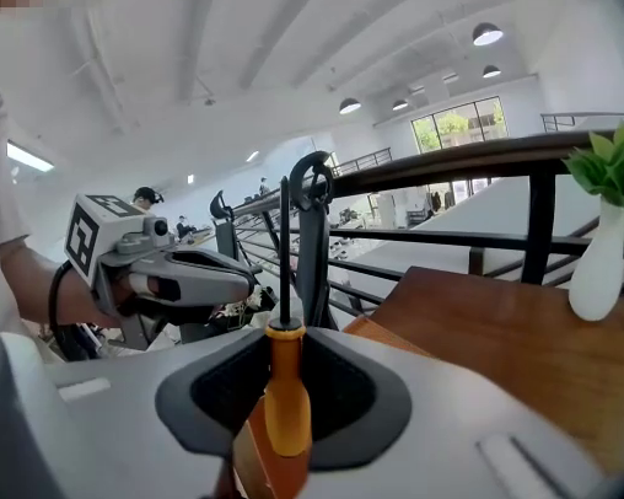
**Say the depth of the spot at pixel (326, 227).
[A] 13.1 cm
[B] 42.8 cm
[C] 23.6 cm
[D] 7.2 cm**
B

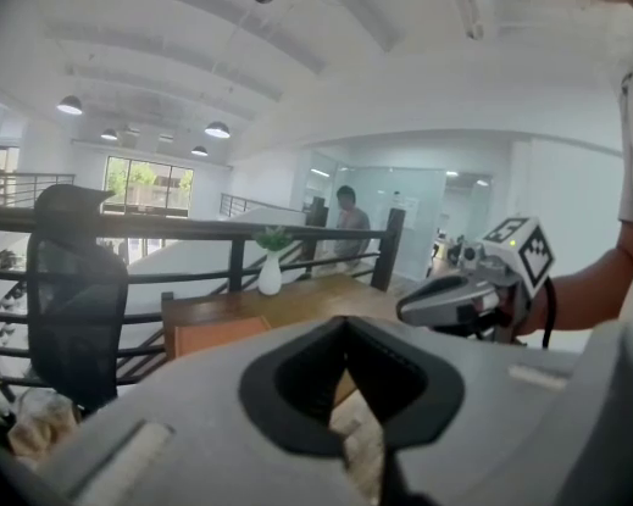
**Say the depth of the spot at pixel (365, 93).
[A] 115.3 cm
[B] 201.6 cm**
B

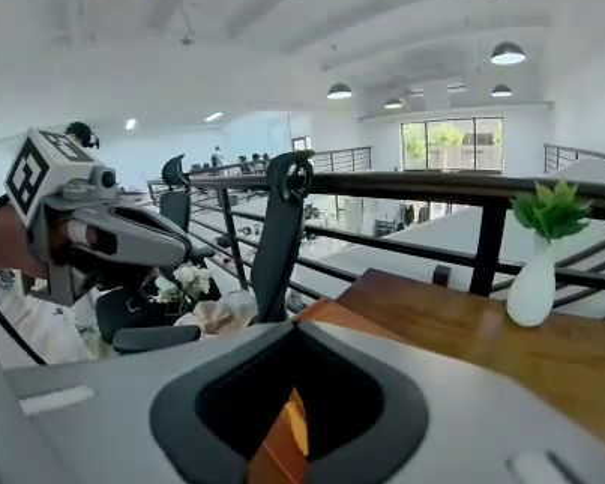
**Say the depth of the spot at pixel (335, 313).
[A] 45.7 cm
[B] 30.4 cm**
A

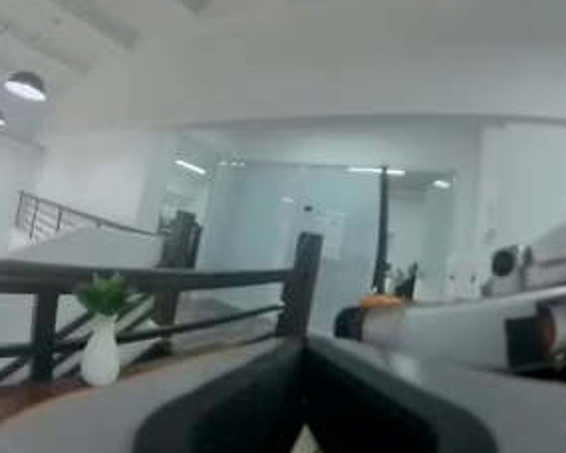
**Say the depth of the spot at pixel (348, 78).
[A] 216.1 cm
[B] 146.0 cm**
A

